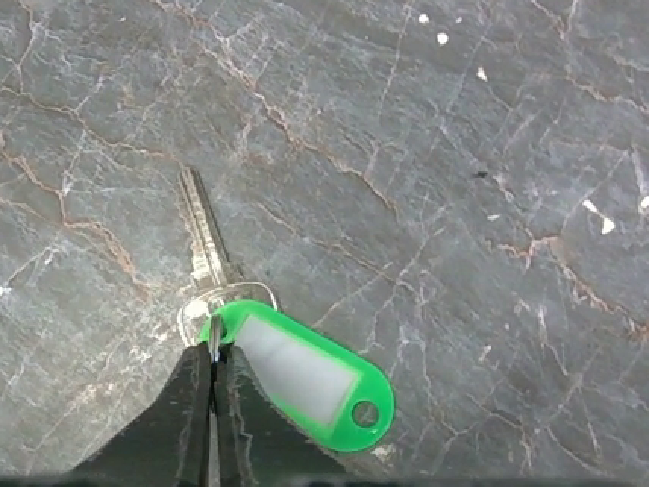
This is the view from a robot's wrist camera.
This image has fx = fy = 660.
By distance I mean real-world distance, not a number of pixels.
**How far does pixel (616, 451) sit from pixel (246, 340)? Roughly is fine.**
9 cm

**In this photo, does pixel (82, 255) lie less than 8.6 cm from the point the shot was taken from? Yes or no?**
No

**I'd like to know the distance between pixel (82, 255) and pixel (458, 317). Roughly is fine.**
9 cm

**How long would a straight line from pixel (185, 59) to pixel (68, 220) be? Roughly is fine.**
5 cm

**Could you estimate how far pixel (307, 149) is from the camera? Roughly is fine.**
17 cm

